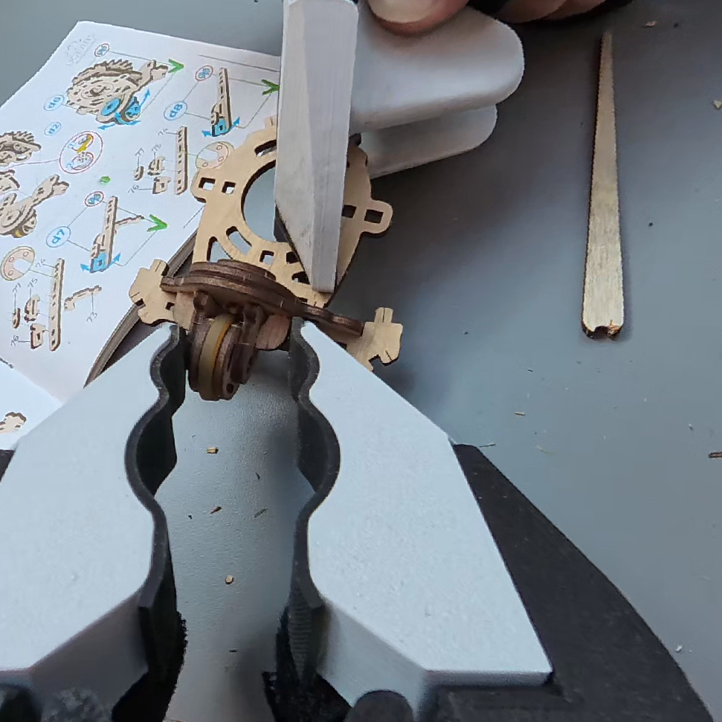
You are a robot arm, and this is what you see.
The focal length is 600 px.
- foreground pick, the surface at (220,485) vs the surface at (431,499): The surface at (431,499).
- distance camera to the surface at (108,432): 9.1 cm.
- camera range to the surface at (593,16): 21.0 cm.
